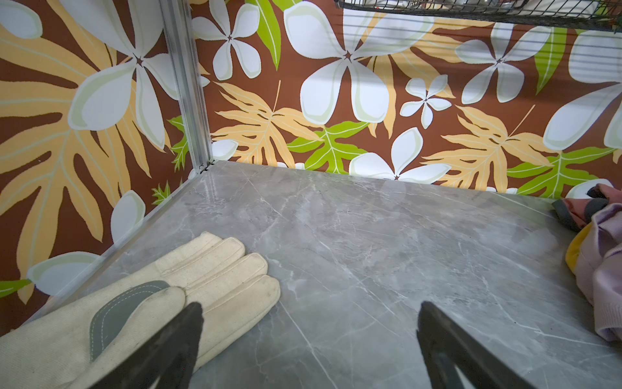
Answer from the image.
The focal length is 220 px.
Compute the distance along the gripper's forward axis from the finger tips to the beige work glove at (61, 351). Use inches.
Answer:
Depth-wise, along the approach, the beige work glove at (61, 351) lies in front of the fingers by 1.9 inches.
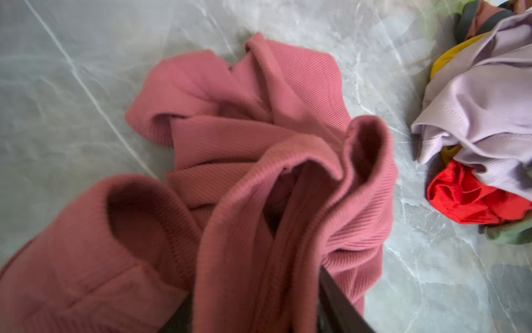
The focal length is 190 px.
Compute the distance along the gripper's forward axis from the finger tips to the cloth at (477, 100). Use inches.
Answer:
Depth-wise, along the approach, the cloth at (477, 100) lies in front of the fingers by 5.2 inches.
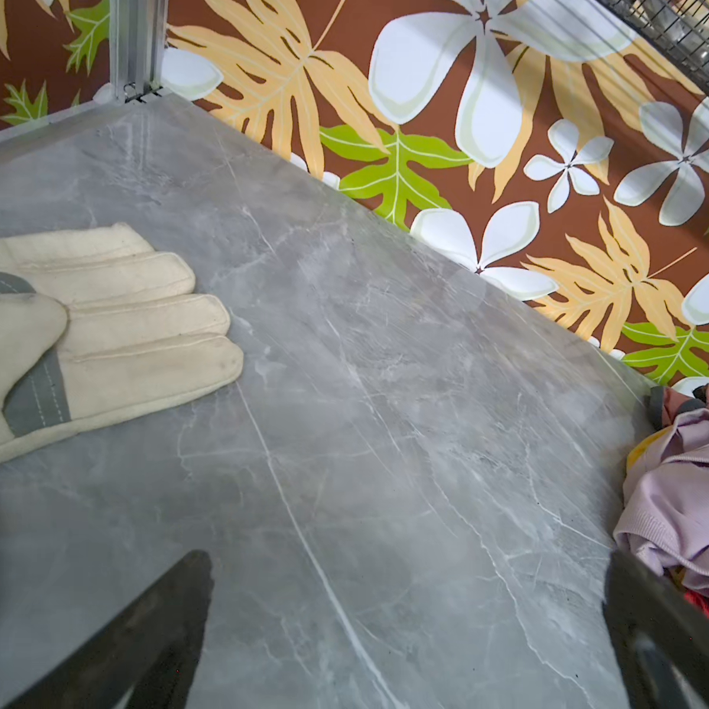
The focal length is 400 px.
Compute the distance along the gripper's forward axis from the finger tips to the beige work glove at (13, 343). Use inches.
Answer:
Depth-wise, along the approach, the beige work glove at (13, 343) lies in front of the fingers by 4.9 inches.
